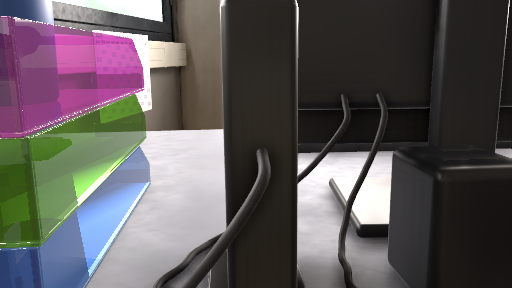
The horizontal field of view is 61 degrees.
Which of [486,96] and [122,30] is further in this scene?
[122,30]

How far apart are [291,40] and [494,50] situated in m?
0.27

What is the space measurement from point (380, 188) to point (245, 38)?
35.2 cm

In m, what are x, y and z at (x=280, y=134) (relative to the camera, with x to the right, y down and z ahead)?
(0.013, -0.005, 0.230)

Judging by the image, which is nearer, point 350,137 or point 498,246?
point 498,246

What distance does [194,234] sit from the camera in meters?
0.43

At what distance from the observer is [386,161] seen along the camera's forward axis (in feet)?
2.32

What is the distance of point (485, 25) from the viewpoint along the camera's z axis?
39.9cm

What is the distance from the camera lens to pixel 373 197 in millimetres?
486

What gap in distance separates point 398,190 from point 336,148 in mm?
449

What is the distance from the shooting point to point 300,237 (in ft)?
1.37

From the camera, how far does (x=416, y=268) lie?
11.80 inches

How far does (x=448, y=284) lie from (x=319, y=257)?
4.63 inches

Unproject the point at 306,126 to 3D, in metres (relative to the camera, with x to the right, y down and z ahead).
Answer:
(0.054, -0.019, 0.466)

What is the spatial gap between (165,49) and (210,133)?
1.38 m

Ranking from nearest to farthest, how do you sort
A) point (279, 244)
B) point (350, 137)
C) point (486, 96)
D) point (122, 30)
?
1. point (279, 244)
2. point (486, 96)
3. point (350, 137)
4. point (122, 30)

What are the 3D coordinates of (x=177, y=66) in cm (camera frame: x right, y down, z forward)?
(-46.1, -45.5, 257.3)

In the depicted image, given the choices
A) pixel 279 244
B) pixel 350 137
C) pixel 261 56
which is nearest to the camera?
pixel 261 56

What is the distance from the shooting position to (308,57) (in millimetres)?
428

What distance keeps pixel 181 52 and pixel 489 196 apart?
2343mm

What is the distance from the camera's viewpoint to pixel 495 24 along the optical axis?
39.9 cm

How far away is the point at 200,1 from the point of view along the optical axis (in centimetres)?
248.5

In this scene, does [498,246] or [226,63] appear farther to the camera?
[498,246]
